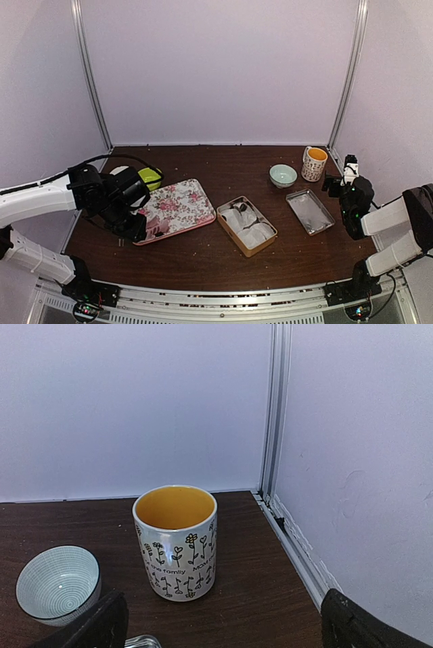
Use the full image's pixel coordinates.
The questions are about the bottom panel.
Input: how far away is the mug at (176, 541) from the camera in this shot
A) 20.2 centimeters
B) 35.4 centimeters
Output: A
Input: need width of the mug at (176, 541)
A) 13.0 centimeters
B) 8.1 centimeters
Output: B
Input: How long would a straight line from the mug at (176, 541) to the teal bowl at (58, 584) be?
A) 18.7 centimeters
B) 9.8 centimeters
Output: A
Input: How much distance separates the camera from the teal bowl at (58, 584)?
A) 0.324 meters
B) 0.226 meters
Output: B
